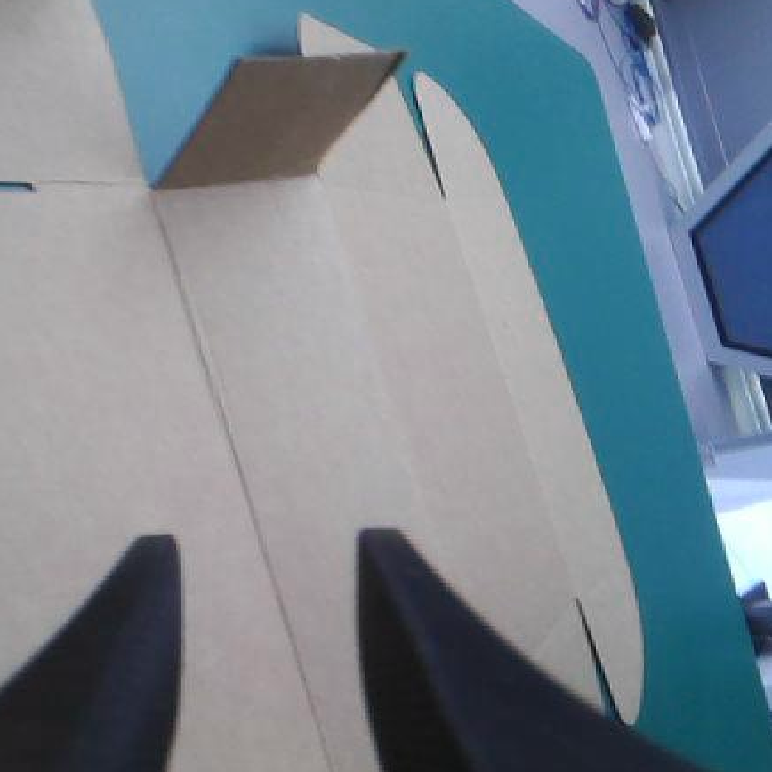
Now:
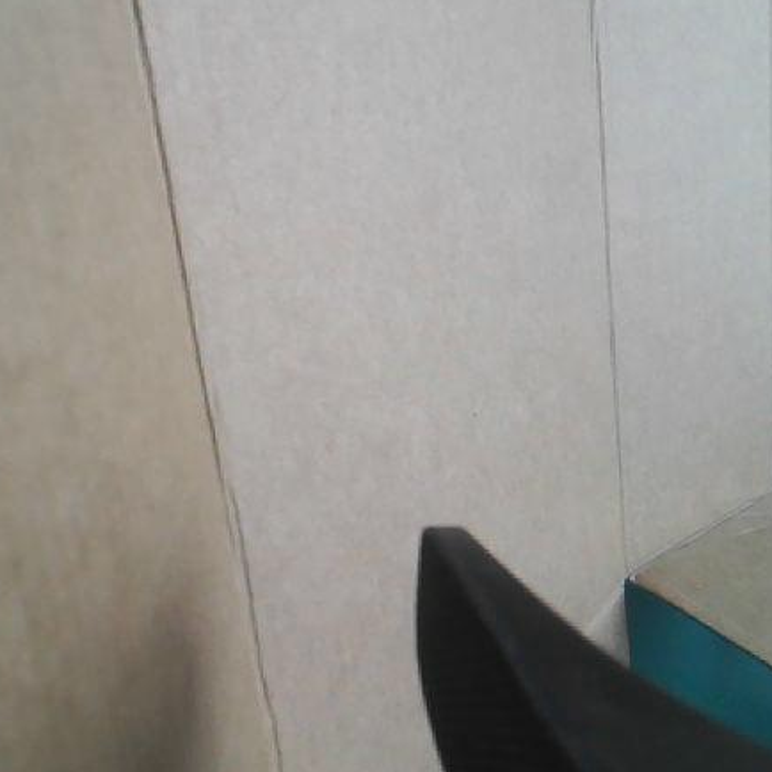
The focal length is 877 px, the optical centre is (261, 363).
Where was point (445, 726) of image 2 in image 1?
on the gripper
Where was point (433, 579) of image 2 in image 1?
on the gripper
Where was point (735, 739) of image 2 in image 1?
on the gripper
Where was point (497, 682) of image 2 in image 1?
on the gripper
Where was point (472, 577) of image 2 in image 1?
on the gripper
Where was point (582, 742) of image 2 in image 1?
on the gripper
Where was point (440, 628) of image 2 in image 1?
on the gripper
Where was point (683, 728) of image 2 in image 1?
on the gripper
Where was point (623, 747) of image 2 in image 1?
on the gripper
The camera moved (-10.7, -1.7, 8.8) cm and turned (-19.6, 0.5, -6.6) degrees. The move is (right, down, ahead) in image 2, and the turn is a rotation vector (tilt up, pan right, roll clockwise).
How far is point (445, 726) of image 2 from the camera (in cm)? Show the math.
Same point in image 1: it moves with the camera, so can't triangulate
Depth by eye: about 10.6 cm
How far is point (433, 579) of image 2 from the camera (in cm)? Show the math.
Same point in image 1: it moves with the camera, so can't triangulate
Depth by eye: about 10.7 cm
